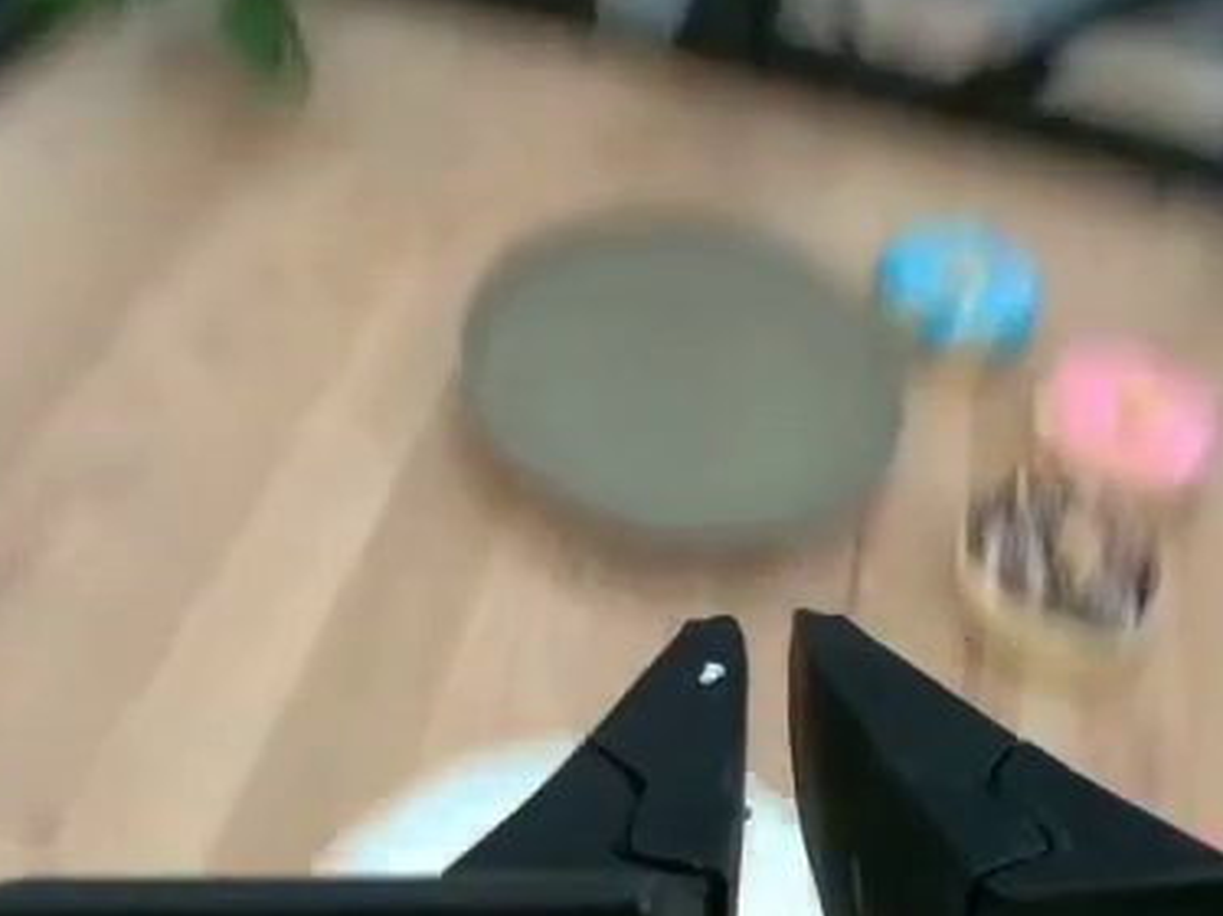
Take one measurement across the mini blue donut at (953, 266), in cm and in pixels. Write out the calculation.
Physical size ≈ 8.1 cm
Edge pixels: (876, 275), (1038, 294)
Size in pixels = sqrt((1038 - 876)^2 + (294 - 275)^2) = 163 px
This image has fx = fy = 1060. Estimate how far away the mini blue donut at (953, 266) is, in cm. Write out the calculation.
Distance from the camera = focal length * physical size / size in pixels = 1060 * 8.1 / 163 = 52.7 cm
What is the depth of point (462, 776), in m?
0.345
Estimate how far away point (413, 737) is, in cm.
36.0
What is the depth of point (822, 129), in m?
0.642
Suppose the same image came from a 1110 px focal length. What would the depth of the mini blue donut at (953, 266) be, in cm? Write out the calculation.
Distance from the camera = focal length * physical size / size in pixels = 1110 * 8.1 / 163 = 55.2 cm
